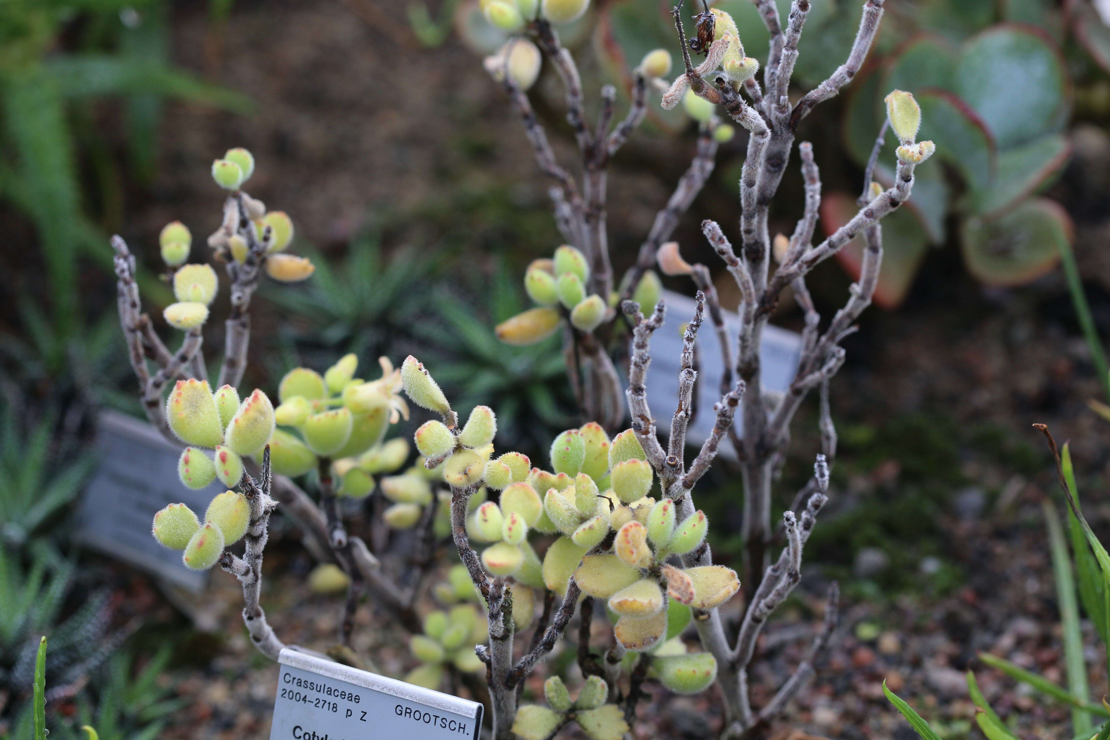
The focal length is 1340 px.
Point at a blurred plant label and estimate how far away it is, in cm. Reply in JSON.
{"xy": [137, 498], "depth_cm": 63.8}
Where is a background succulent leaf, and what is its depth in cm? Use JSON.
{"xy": [1013, 83], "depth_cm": 68.9}
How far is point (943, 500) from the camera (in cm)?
67.9
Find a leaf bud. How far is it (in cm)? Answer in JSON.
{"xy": [686, 671], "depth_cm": 45.7}
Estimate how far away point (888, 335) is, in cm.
78.2
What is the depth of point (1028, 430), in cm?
71.9
